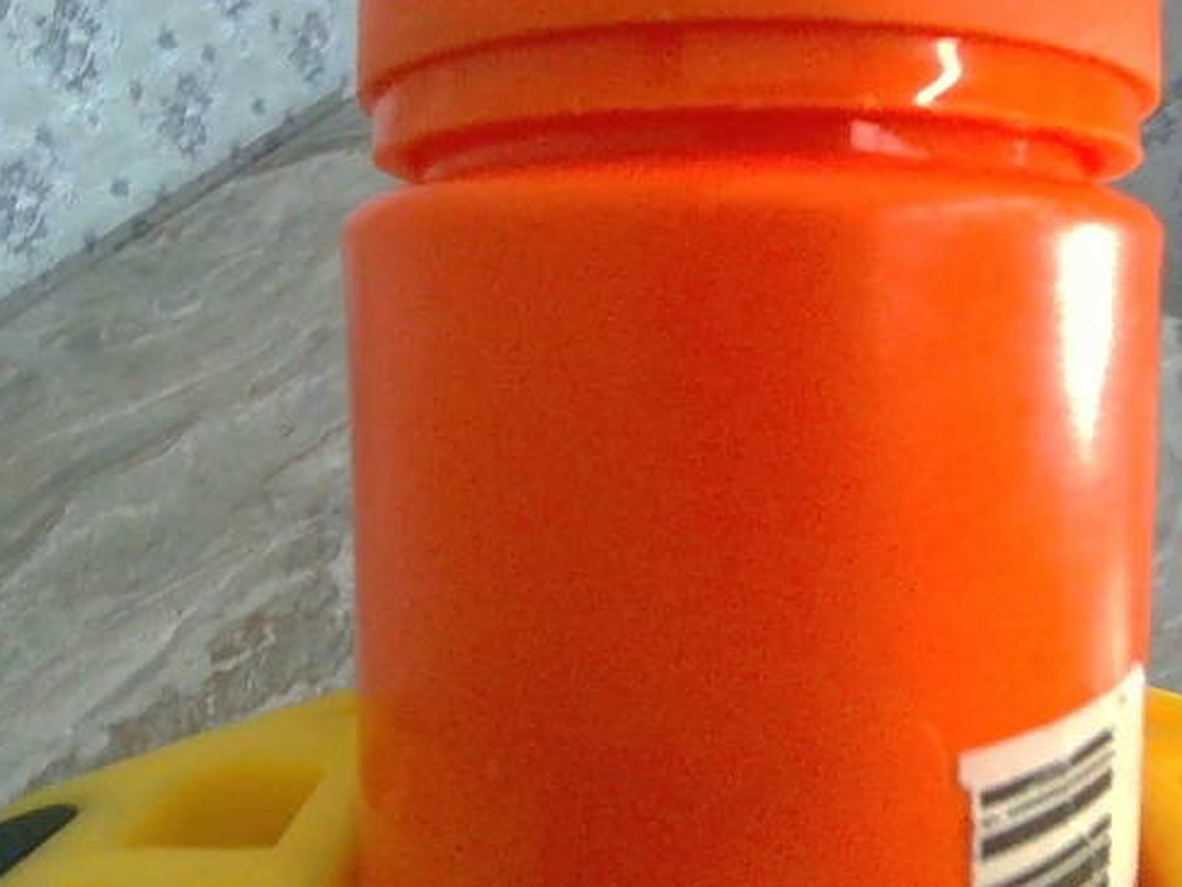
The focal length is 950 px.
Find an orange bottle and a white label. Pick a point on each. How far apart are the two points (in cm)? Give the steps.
Orange bottle: pixel (754, 296), depth ≈ 4.7 cm
White label: pixel (1054, 793), depth ≈ 5.3 cm
Difference in the image plane ≈ 3.3 cm
Depth difference = 5.3 - 4.7 = 0.6 cm
Distance = √(difference in the image plane² + depth difference²) = √(3.3² + 0.6²) = 3.4 cm
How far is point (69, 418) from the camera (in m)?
0.416
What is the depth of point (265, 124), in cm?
62.2
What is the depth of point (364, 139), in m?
0.625
